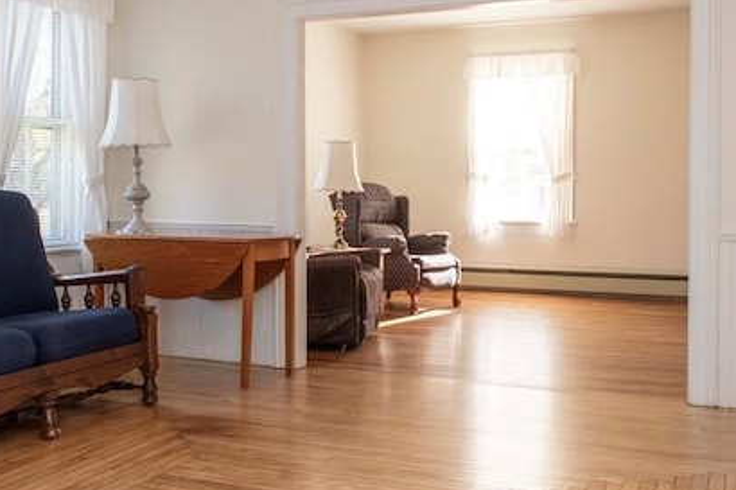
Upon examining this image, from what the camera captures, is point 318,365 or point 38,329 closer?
point 38,329

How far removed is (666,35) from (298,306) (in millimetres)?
4623

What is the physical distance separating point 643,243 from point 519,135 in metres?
1.44

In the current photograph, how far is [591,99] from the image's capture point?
7.82 meters

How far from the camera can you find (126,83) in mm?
4418

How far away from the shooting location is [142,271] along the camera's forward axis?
387 centimetres

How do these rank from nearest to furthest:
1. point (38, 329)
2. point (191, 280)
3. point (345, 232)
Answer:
point (38, 329)
point (191, 280)
point (345, 232)

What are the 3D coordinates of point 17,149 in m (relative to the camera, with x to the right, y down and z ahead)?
(-1.78, -0.48, 4.39)

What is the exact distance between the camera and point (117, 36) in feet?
16.2

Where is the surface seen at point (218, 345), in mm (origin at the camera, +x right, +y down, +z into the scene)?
(-813, 544, 4760)

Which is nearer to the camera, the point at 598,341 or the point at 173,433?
the point at 173,433

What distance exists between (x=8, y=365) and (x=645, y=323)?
4.46 m

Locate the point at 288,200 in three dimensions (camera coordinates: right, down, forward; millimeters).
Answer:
(-418, -235, 4581)

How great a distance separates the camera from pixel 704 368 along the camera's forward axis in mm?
3802

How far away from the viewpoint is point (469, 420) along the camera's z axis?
3526 millimetres

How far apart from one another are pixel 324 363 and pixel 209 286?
0.95 m

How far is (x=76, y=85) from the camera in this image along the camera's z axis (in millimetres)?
4631

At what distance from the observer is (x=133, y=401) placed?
3867 mm

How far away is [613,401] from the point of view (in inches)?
153

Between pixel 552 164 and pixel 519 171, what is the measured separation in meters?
0.31

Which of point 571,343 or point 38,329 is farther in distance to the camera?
point 571,343

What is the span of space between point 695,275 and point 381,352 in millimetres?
1881

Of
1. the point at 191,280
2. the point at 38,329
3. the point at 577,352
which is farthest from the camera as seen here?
the point at 577,352
